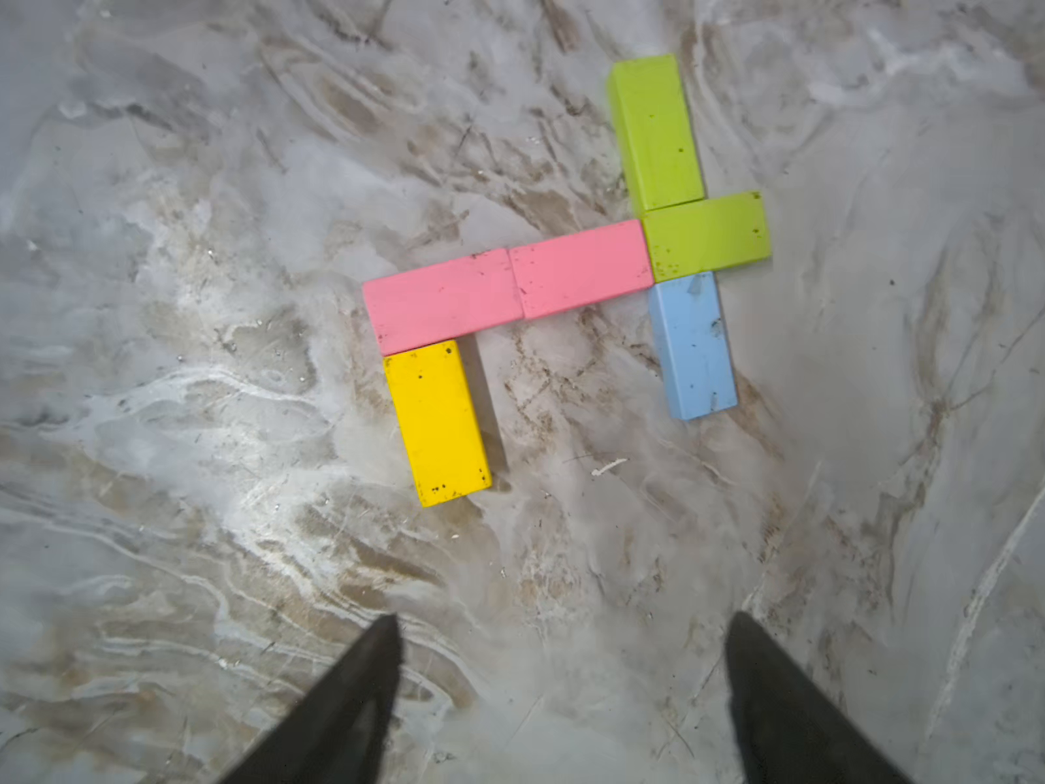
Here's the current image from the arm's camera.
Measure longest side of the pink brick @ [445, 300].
That's around 2 in.

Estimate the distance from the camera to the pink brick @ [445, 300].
About 7 in.

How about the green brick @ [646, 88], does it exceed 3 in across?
No

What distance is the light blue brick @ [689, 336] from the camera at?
Close to 8 in.

